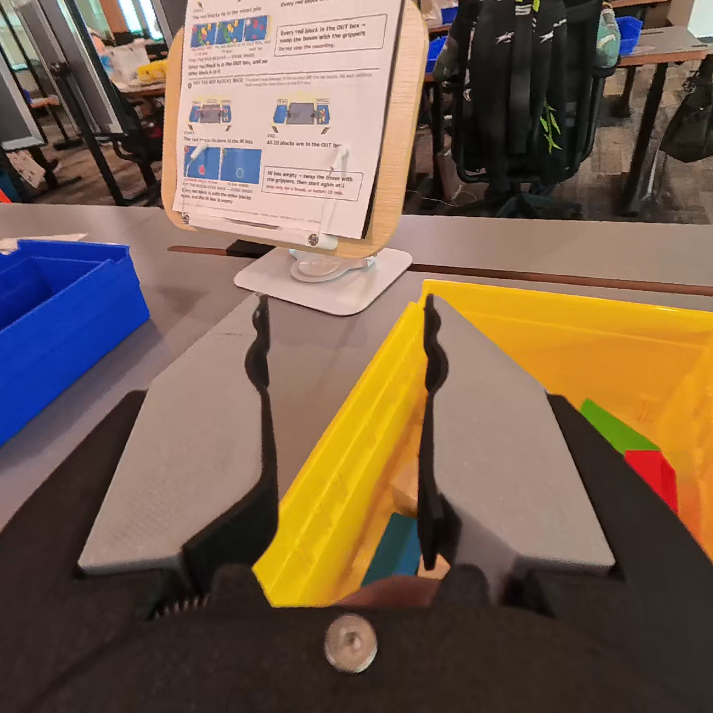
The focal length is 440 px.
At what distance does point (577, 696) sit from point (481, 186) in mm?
2955

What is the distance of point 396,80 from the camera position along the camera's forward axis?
0.389 metres

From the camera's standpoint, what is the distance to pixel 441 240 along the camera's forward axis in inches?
25.72

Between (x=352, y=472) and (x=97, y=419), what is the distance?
0.310 metres

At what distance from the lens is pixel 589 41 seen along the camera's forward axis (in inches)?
56.71

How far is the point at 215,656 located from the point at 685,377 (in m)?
0.381

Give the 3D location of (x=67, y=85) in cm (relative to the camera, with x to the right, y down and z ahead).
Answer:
(-70.5, -66.3, 103.5)

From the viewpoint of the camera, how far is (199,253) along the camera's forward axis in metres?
0.736

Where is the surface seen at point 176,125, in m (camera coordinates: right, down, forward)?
(-0.224, -0.288, 0.531)

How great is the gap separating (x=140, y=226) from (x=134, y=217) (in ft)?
0.230

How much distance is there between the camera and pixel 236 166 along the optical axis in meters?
0.493

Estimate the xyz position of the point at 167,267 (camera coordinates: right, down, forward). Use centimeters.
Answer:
(-30.8, -14.8, 70.7)

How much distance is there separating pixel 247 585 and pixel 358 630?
0.053ft

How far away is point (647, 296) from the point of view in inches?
19.22

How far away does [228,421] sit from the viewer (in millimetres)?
85

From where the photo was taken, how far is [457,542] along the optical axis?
7.2 centimetres

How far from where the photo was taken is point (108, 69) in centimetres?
304.4
